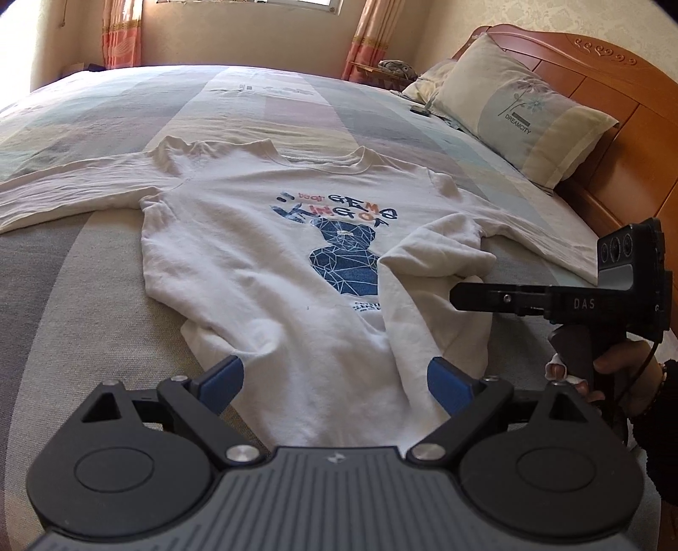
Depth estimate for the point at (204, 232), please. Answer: 27.0cm
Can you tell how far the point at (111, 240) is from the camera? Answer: 23.0cm
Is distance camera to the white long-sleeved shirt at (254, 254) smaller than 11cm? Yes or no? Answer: no
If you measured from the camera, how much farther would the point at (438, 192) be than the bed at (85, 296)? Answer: 26.6cm
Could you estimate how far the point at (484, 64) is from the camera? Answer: 82.0cm
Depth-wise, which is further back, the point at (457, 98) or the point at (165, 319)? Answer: the point at (457, 98)
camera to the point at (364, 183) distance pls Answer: 41.8cm
